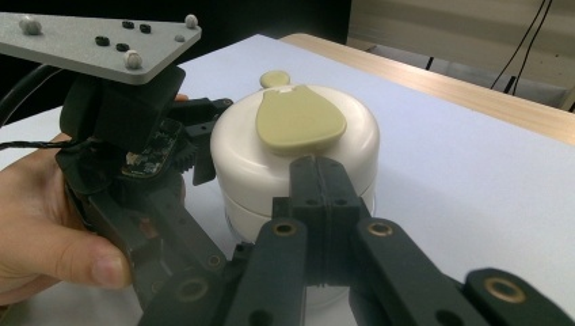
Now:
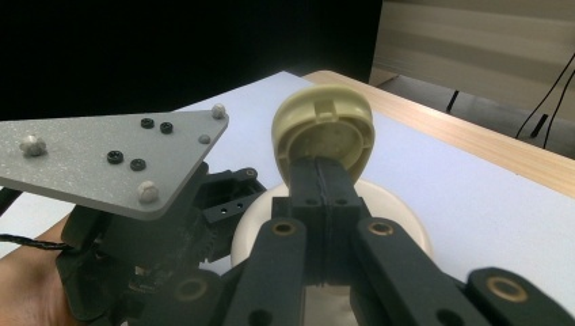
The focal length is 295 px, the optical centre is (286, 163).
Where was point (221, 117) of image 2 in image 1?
[194, 27]
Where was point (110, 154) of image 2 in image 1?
[98, 38]
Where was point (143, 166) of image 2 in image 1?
[127, 48]
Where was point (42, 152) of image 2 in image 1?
[39, 33]
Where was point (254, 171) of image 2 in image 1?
[230, 101]
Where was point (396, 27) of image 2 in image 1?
out of view
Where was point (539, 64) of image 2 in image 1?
[506, 26]
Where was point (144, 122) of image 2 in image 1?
[125, 24]
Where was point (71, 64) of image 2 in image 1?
hidden
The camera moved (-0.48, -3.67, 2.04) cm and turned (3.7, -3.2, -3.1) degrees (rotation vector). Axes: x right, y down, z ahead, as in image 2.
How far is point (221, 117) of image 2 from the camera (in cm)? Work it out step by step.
Match in image 1: (194, 27)
Lens distortion: small
With the camera's turn undone = (194, 27) rotated by (-3.7, 3.2, 3.1) degrees = (221, 47)
Shift in y = 47 − 117 = -70 px
Pixels from centre = 47 − 163 = -116 px
Depth = (focal length × move down − pixels from centre × move ahead) / shift = (295 × (-3.67) − (-116) × 2.04) / (-70) = (-1082.65 − (-236.64)) / (-70) = -846.01 / (-70) = 12.1 cm
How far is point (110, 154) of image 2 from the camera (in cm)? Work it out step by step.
Match in image 1: (98, 38)
Lens distortion: small
With the camera's turn undone = (98, 38) rotated by (-3.7, 3.2, 3.1) degrees = (131, 55)
Shift in y = 55 − 154 = -99 px
Pixels from centre = 55 − 163 = -108 px
Depth = (focal length × move down − pixels from centre × move ahead) / shift = (295 × (-3.67) − (-108) × 2.04) / (-99) = (-1082.65 − (-220.32)) / (-99) = -862.33 / (-99) = 8.7 cm
